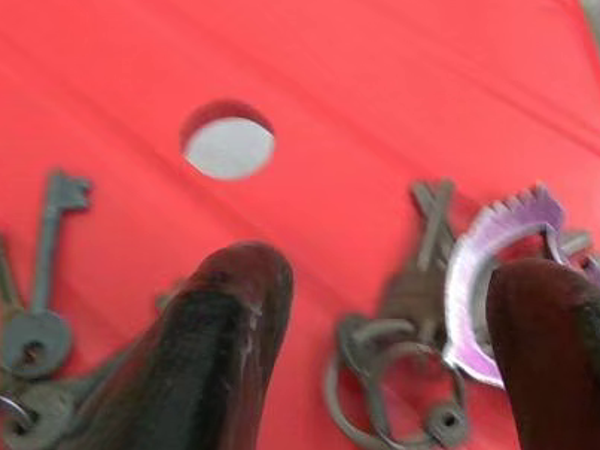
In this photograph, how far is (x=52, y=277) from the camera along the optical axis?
0.593 feet

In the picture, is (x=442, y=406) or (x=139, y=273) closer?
(x=442, y=406)

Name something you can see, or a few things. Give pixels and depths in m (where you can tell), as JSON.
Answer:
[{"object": "flat purple tag", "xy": [481, 282]}, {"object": "glossy red plastic stool", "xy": [359, 23], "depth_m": 0.218}]

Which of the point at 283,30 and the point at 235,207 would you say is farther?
the point at 283,30

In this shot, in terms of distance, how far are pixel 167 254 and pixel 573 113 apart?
137 millimetres

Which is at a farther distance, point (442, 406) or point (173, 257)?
point (173, 257)

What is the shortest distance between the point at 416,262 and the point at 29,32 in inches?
6.76

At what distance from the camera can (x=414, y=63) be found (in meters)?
0.206

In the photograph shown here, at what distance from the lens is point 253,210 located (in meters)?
0.185

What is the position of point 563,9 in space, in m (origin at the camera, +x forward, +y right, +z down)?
(0.212, 0.096, -0.078)

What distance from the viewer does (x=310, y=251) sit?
0.176 meters

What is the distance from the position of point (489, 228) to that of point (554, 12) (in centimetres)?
10.1

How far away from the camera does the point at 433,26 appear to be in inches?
8.42

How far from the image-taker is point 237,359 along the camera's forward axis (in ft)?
0.215

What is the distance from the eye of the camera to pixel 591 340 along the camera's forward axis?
0.066 m

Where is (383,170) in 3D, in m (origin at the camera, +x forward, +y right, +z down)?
(0.186, 0.026, -0.017)

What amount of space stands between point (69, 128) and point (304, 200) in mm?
87

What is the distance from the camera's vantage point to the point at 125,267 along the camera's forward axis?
0.591 ft
